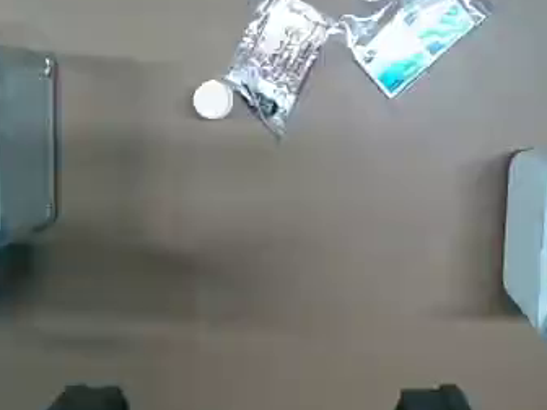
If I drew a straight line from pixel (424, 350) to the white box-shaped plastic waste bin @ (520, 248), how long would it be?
149 millimetres
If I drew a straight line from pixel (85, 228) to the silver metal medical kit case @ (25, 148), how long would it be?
109 millimetres
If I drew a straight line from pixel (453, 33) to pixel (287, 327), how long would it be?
317 millimetres
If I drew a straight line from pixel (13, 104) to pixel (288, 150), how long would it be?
235 millimetres
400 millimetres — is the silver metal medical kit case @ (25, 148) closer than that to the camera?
no
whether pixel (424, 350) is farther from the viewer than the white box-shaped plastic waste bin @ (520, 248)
yes
